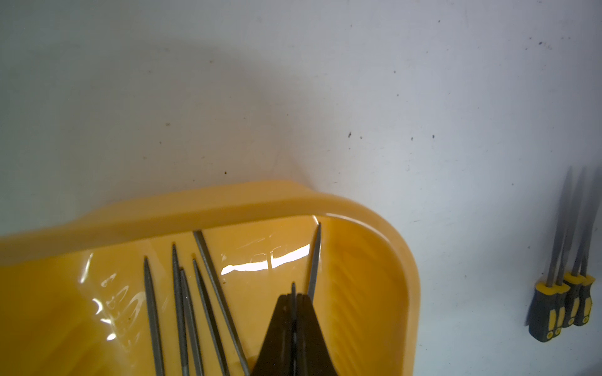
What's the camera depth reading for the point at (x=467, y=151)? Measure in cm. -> Around 15.3 cm.
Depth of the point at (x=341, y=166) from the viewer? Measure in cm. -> The camera is 13.3 cm from the point at (x=341, y=166).
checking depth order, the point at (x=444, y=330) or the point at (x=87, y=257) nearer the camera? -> The point at (x=87, y=257) sits closer.
